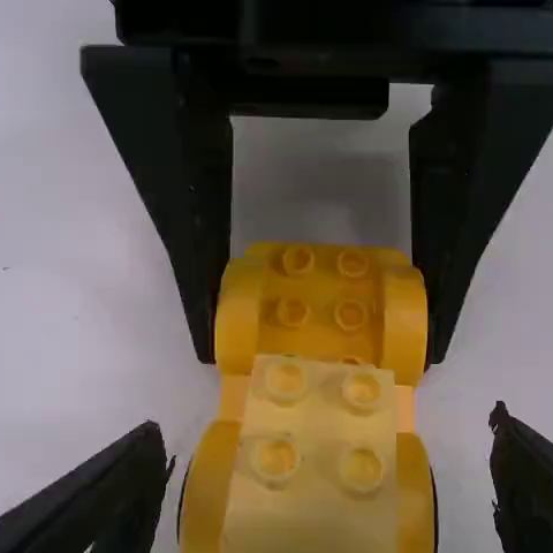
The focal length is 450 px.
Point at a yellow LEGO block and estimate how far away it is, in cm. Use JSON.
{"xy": [336, 304], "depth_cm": 12.3}
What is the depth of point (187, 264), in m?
0.111
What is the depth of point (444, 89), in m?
0.121
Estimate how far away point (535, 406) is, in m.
0.139
